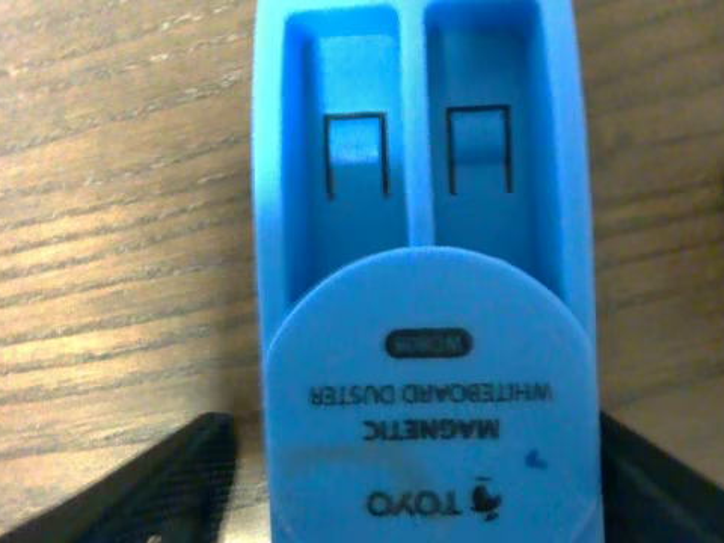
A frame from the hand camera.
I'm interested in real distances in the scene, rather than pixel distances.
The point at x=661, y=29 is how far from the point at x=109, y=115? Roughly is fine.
~12 cm.

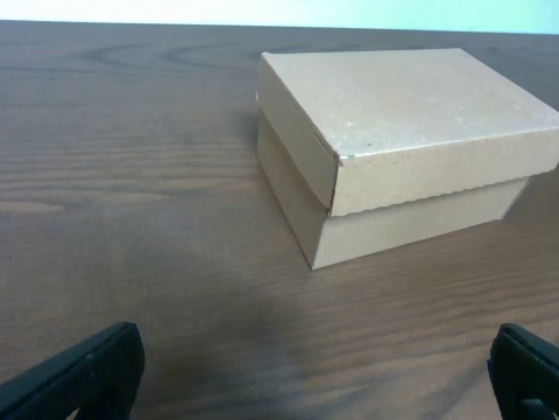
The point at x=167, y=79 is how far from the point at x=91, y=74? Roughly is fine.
~8 cm.

